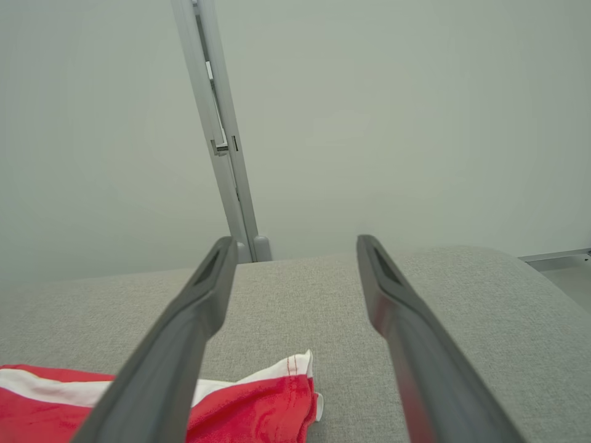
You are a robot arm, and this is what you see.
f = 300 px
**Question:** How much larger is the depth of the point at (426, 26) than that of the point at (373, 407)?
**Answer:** 33.9 centimetres.

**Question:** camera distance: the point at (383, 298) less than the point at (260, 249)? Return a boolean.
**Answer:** True

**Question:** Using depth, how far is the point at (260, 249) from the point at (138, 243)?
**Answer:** 30.5 centimetres.

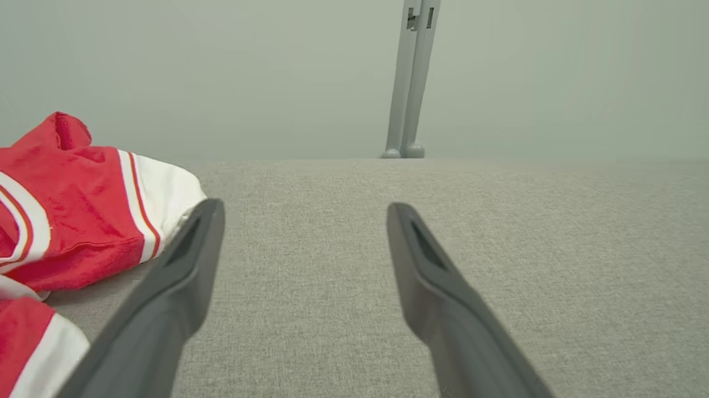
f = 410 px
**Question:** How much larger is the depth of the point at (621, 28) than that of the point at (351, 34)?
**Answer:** 11.7 centimetres.

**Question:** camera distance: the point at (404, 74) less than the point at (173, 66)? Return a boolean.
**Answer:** False

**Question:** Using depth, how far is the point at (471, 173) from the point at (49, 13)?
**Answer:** 65.2 centimetres.

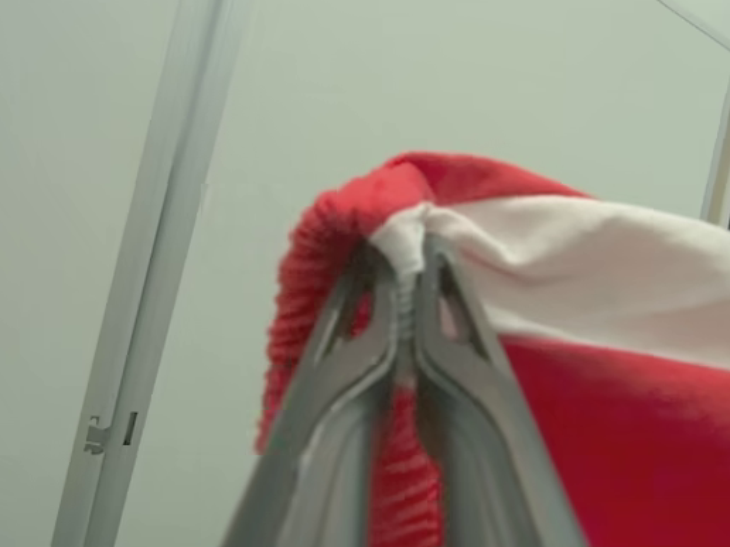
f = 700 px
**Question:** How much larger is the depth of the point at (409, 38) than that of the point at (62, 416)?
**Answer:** 15.8 centimetres.

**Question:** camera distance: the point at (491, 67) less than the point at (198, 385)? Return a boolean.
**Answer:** False

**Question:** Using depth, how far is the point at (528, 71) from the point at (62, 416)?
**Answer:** 70.5 centimetres.

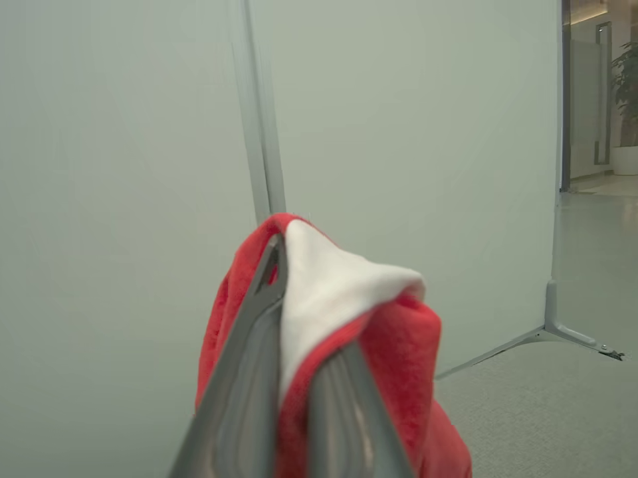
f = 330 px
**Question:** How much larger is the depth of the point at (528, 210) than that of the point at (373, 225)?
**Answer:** 26.7 centimetres.

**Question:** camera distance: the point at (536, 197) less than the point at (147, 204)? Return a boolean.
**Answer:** False

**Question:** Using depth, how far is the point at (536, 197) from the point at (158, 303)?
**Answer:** 108.9 centimetres.

